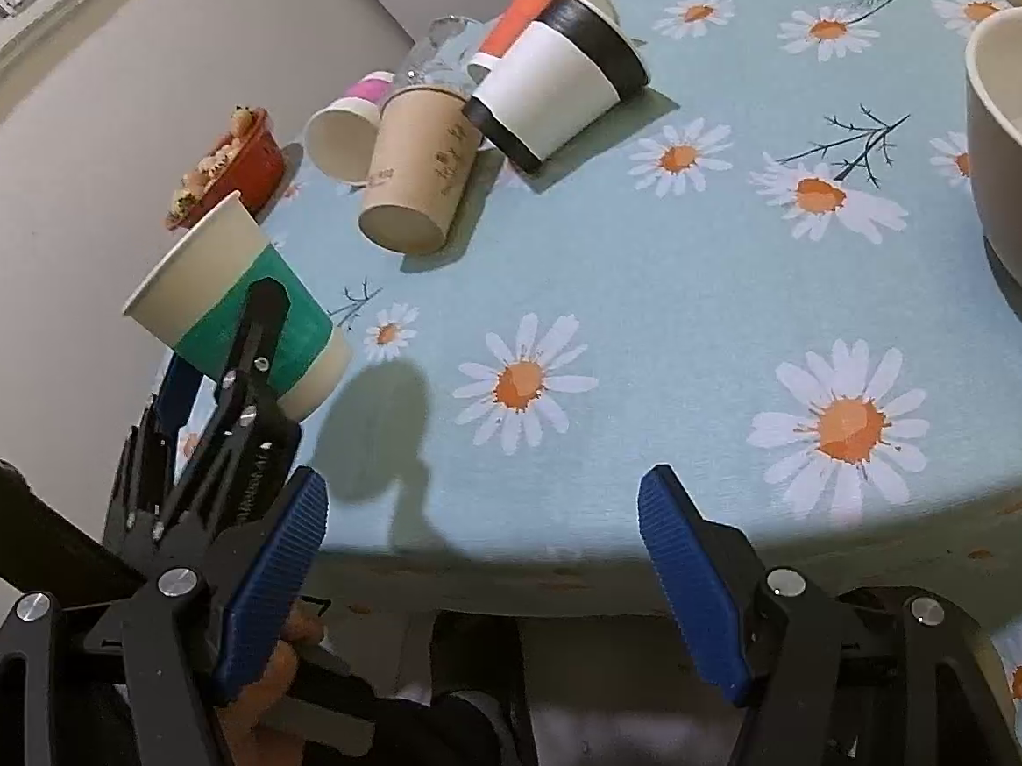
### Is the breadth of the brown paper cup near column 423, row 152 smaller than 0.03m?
No

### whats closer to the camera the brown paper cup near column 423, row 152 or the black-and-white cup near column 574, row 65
black-and-white cup

